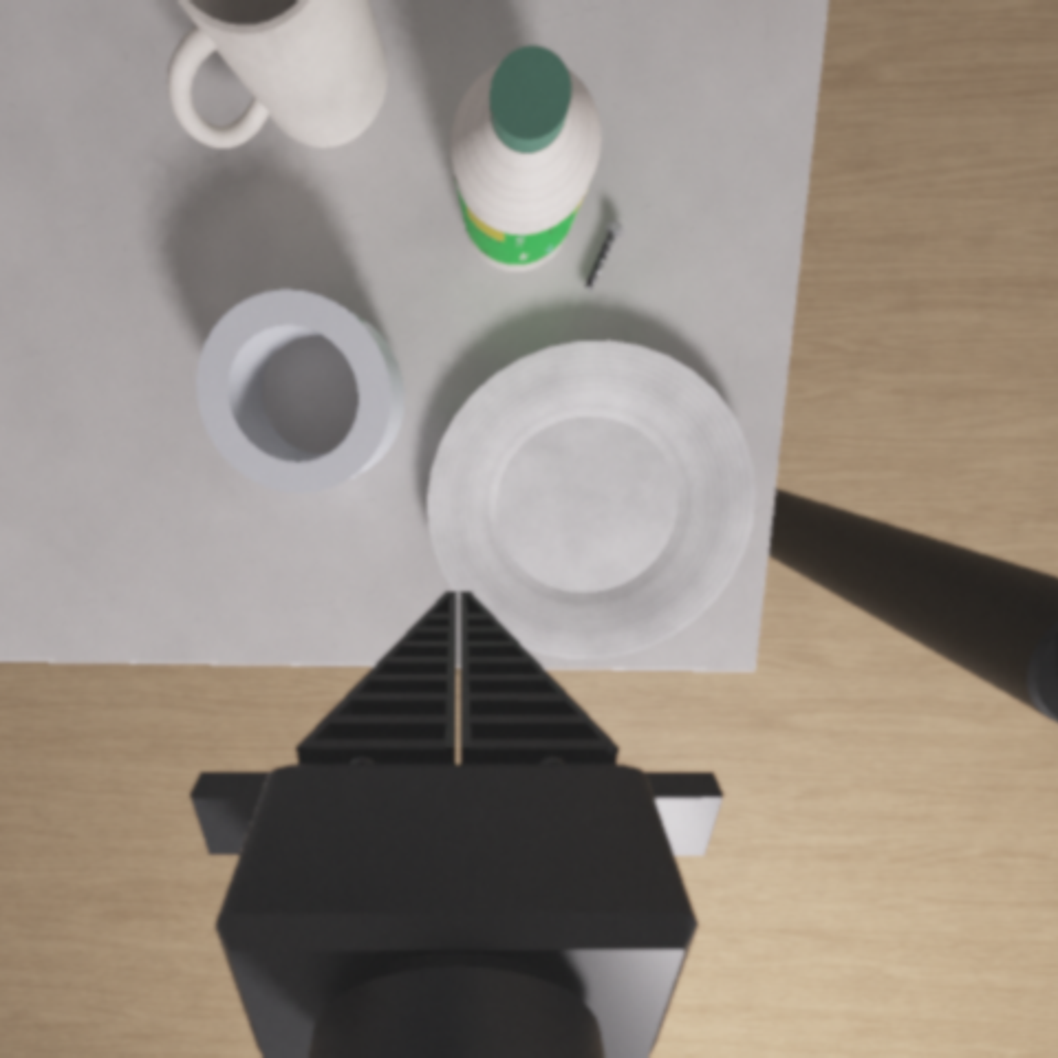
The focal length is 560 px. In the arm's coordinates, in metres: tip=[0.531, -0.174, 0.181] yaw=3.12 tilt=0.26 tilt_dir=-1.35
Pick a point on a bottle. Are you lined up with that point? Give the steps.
Bottle: pixel (523, 157)
Going straight down, the gripper lands at: (478, 495)
Error right in the picture ≈ 0.020 m
Error up in the picture ≈ 0.155 m
Picture right, in the arm's axes = (cos(yaw), sin(yaw)) = (cos(3.12), sin(3.12)) = (-1.000, 0.022)
Picture up, in the arm's axes = (-sin(yaw), cos(yaw)) = (-0.022, -1.000)
Move = error right · picture right + error up · picture up = 0.020 · (-1.000, 0.022) + 0.155 · (-0.022, -1.000) = (-0.023, -0.155) m
New position = tip + move = (0.531, -0.174) + (-0.023, -0.155) = (0.508, -0.329) m
Distance to move = √((-0.023)² + (-0.155)²) = 0.157 m
Lined up (within 0.02 m)? 0.157 ≥ 0.02, so no
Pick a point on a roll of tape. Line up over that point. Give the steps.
Roll of tape: pixel (243, 378)
Going straight down, the gripper lands at: (478, 495)
Error right in the picture ≈ -0.142 m
Error up in the picture ≈ 0.074 m
Picture right, in the arm's axes = (cos(yaw), sin(yaw)) = (cos(3.12), sin(3.12)) = (-1.000, 0.022)
Picture up, in the arm's axes = (-sin(yaw), cos(yaw)) = (-0.022, -1.000)
Move = error right · picture right + error up · picture up = -0.142 · (-1.000, 0.022) + 0.074 · (-0.022, -1.000) = (0.140, -0.077) m
New position = tip + move = (0.531, -0.174) + (0.140, -0.077) = (0.671, -0.251) m
Distance to move = √(0.140² + (-0.077)²) = 0.160 m
Already lined up (within 0.02 m)? 0.160 ≥ 0.02, so no
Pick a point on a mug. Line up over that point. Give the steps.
Mug: pixel (285, 67)
Going straight down, the gripper lands at: (478, 495)
Error right in the picture ≈ -0.087 m
Error up in the picture ≈ 0.208 m
Picture right, in the arm's axes = (cos(yaw), sin(yaw)) = (cos(3.12), sin(3.12)) = (-1.000, 0.022)
Picture up, in the arm's axes = (-sin(yaw), cos(yaw)) = (-0.022, -1.000)
Move = error right · picture right + error up · picture up = -0.087 · (-1.000, 0.022) + 0.208 · (-0.022, -1.000) = (0.082, -0.210) m
New position = tip + move = (0.531, -0.174) + (0.082, -0.210) = (0.613, -0.384) m
Distance to move = √(0.082² + (-0.210)²) = 0.225 m
Already lined up (within 0.02 m)? 0.225 ≥ 0.02, so no
